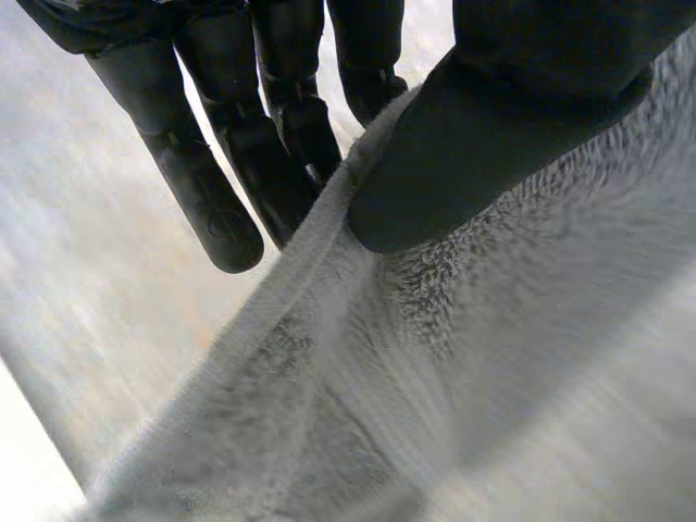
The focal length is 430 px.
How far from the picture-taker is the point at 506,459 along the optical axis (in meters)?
0.513

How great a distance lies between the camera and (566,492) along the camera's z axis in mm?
499

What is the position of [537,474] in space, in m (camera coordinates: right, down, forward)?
(0.226, 0.251, 0.506)

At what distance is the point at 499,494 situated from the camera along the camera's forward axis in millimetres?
501

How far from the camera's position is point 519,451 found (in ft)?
1.688

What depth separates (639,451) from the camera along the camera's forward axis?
0.510 m

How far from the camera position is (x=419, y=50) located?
0.728 meters

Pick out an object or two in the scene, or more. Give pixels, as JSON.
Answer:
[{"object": "towel", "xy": [435, 381]}]

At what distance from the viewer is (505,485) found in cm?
50.3

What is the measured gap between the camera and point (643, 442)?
0.514 meters
